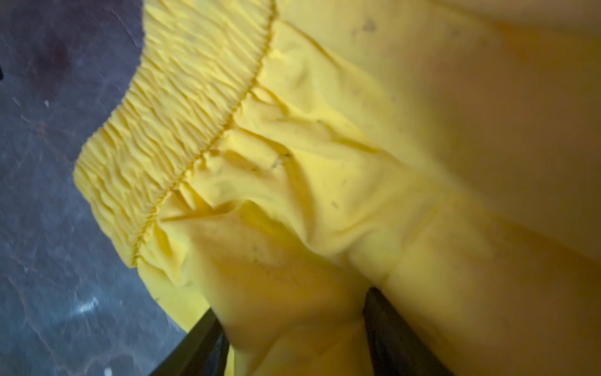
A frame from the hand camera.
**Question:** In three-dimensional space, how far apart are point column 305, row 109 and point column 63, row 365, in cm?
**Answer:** About 21.2 centimeters apart.

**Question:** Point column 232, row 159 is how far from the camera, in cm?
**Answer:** I'd say 8.7 centimeters.

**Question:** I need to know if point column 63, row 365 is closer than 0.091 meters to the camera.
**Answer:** No.

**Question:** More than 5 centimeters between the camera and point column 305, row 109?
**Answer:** Yes.

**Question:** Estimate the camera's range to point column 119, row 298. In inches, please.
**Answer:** The depth is 5.2 inches.

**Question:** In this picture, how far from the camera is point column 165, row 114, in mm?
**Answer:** Approximately 91 millimeters.

